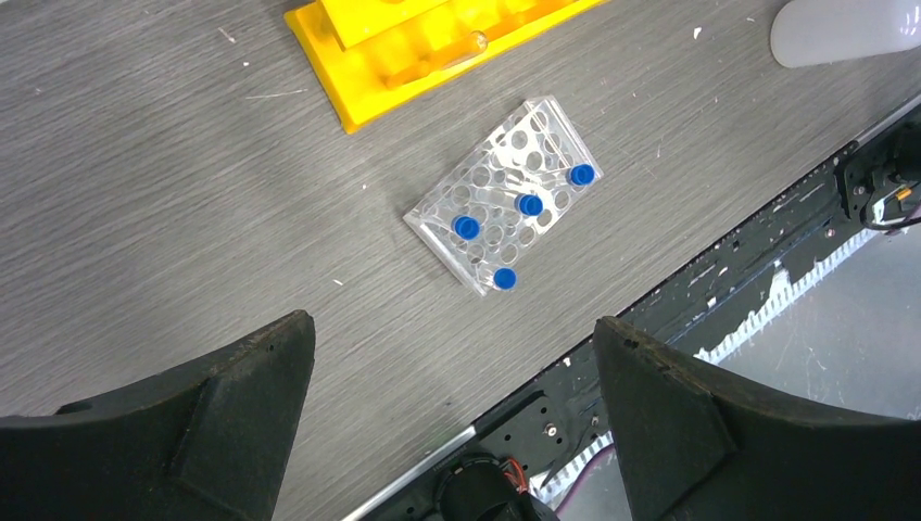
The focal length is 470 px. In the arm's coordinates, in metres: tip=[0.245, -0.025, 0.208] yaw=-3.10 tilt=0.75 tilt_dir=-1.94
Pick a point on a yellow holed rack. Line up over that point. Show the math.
Yellow holed rack: at (388, 48)
Spot straight below the gripper: (356, 237)
Gap right in the picture ~ 0.021 m
Gap up in the picture ~ 0.122 m
Picture right, in the arm's axes = (cos(yaw), sin(yaw)) = (cos(-3.10), sin(-3.10)) = (-0.999, -0.042)
Picture up, in the arm's axes = (-sin(yaw), cos(yaw)) = (0.042, -0.999)
Move = gap right * picture right + gap up * picture up = 0.021 * (-0.999, -0.042) + 0.122 * (0.042, -0.999) = (-0.016, -0.123) m
Target = tip + move = (0.245, -0.025) + (-0.016, -0.123) = (0.229, -0.148) m
Length of the move = sqrt((-0.016)**2 + (-0.123)**2) = 0.124 m
Lined up already (within 0.02 m)? 0.124 >= 0.02, so no
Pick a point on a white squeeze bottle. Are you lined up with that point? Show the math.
White squeeze bottle: at (827, 32)
Spot straight below the gripper: (356, 237)
Gap right in the picture ~ 0.390 m
Gap up in the picture ~ 0.163 m
Picture right, in the arm's axes = (cos(yaw), sin(yaw)) = (cos(-3.10), sin(-3.10)) = (-0.999, -0.042)
Picture up, in the arm's axes = (-sin(yaw), cos(yaw)) = (0.042, -0.999)
Move = gap right * picture right + gap up * picture up = 0.390 * (-0.999, -0.042) + 0.163 * (0.042, -0.999) = (-0.383, -0.179) m
Target = tip + move = (0.245, -0.025) + (-0.383, -0.179) = (-0.138, -0.204) m
Length of the move = sqrt((-0.383)**2 + (-0.179)**2) = 0.423 m
Lined up (within 0.02 m)? 0.423 >= 0.02, so no
